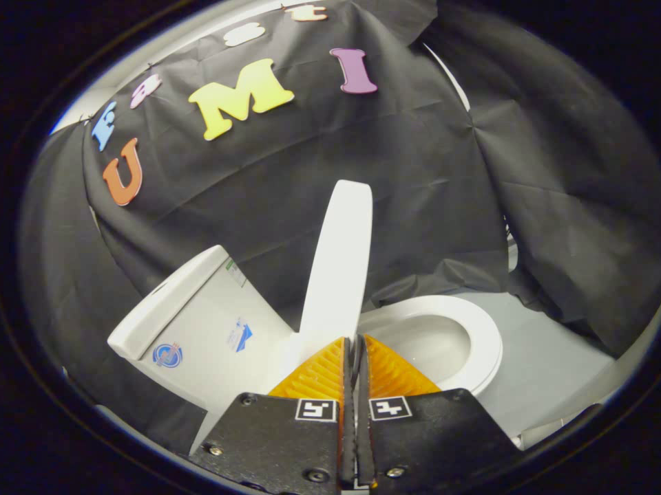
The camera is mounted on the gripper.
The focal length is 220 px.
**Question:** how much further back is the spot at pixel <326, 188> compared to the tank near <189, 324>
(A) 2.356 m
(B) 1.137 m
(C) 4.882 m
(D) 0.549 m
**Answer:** (D) 0.549 m

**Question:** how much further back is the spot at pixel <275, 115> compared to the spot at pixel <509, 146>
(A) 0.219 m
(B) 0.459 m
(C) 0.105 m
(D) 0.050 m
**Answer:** (A) 0.219 m

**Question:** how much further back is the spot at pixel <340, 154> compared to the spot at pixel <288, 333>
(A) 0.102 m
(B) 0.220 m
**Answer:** (B) 0.220 m

